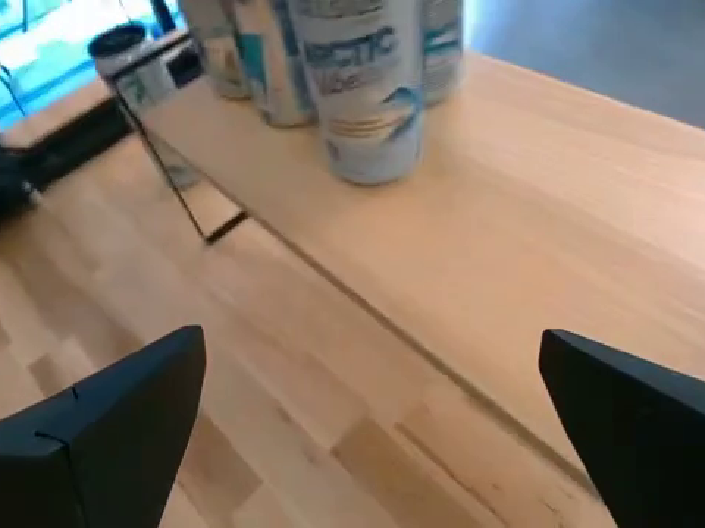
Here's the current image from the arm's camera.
- Would cropping away the right half of this picture keep the lid in view?
1: no
2: yes
- 2
- In the camera's view, which way, right or left, should the lid be pushed to move it toward the gripper?
1: right
2: left
- 1
